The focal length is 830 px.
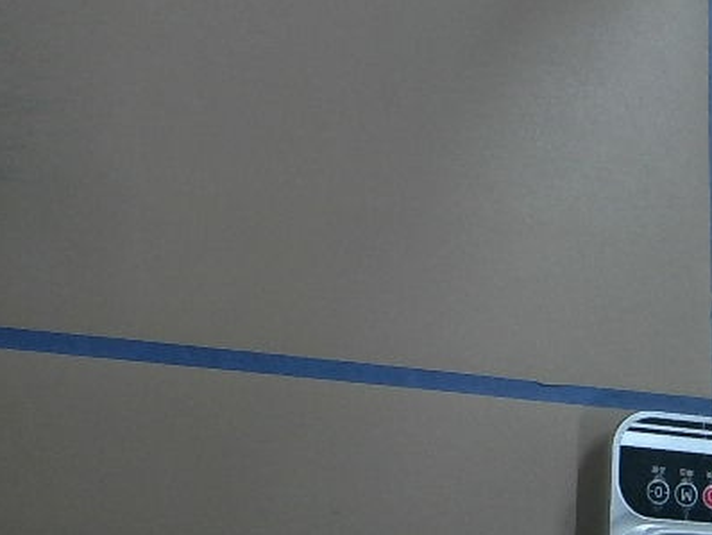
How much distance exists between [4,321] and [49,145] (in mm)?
89

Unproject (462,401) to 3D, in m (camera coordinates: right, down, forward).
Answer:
(0.054, 0.068, 0.414)

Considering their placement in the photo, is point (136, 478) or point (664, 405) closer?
point (136, 478)

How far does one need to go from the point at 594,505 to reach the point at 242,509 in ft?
0.57

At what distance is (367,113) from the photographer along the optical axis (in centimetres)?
44.4

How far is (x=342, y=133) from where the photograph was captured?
1.444 ft

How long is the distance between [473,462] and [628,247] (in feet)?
0.47

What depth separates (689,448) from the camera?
402mm

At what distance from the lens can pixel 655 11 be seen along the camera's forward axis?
480 millimetres

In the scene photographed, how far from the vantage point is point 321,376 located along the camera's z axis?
1.343 ft

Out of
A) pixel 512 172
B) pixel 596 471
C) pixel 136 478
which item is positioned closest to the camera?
pixel 136 478

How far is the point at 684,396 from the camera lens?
42.8cm

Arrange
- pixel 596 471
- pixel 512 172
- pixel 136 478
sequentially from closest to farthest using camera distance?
pixel 136 478 < pixel 596 471 < pixel 512 172

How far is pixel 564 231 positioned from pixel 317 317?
0.14 metres

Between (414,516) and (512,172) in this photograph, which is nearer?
(414,516)

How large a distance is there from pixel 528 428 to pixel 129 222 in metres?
0.22

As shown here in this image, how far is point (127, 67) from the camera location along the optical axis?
0.43 meters

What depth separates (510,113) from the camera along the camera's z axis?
17.89 inches

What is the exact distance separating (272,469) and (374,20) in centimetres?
24.4

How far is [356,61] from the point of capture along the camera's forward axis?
45.0cm

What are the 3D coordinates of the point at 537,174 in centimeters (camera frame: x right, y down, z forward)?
(9.8, -5.0, 44.8)

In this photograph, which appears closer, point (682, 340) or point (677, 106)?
point (682, 340)

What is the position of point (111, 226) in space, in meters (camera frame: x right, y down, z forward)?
(-0.119, -0.020, 0.414)
